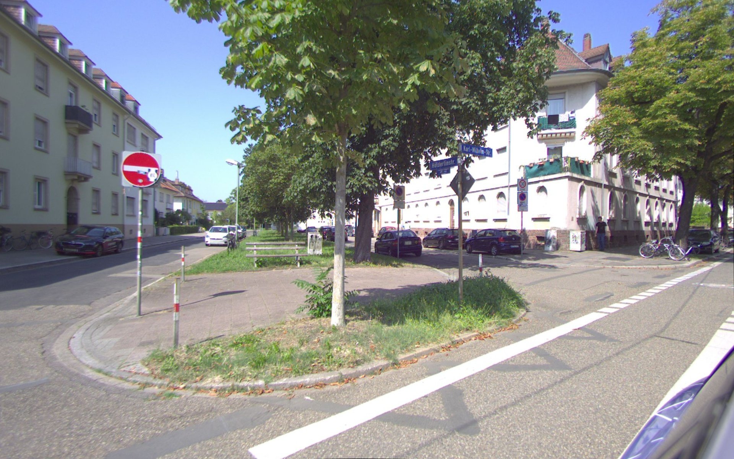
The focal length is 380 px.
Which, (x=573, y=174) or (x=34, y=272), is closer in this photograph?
(x=34, y=272)

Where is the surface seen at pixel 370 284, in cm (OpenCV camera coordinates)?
(20, 141, 946)

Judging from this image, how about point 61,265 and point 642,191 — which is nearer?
point 61,265

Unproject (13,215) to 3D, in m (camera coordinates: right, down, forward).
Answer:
(-17.84, -0.49, 19.44)

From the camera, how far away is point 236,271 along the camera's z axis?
1164cm

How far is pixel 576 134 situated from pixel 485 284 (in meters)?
20.2

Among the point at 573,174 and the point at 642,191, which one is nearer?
the point at 573,174

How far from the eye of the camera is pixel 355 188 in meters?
11.6

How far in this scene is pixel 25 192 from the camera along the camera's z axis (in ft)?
66.8

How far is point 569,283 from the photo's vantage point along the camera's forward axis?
34.2 ft

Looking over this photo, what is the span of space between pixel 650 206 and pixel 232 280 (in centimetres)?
3496

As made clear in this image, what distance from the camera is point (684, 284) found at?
10129mm

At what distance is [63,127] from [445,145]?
2464cm

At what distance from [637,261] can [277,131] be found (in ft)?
55.5

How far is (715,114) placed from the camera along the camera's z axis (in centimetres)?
1848

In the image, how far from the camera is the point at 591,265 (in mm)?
14909

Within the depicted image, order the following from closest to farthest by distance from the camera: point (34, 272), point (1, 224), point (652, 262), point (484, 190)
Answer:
1. point (34, 272)
2. point (652, 262)
3. point (1, 224)
4. point (484, 190)

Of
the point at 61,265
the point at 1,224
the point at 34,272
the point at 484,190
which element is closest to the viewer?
the point at 34,272

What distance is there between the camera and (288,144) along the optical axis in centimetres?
526

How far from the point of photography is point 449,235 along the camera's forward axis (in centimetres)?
2535

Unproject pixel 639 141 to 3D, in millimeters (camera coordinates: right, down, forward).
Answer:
(12043, -3505, 16511)

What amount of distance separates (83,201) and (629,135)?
108 feet

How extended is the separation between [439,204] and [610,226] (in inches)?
653
